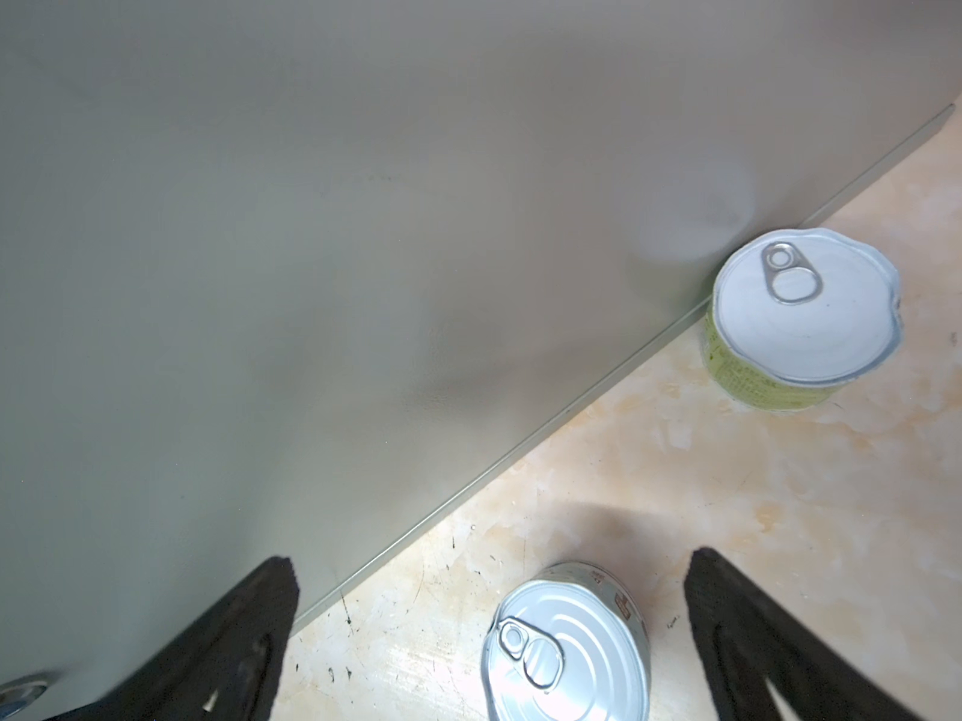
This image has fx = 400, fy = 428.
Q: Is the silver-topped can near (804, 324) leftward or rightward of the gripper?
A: right
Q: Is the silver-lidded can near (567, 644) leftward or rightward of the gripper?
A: right
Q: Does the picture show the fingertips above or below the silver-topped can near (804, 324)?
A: below
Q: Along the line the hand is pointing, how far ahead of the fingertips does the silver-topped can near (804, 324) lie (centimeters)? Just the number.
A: 10.7
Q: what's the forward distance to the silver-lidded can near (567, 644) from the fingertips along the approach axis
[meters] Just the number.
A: 0.043
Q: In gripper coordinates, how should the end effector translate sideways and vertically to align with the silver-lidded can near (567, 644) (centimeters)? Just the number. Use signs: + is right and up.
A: [3.7, -10.9]
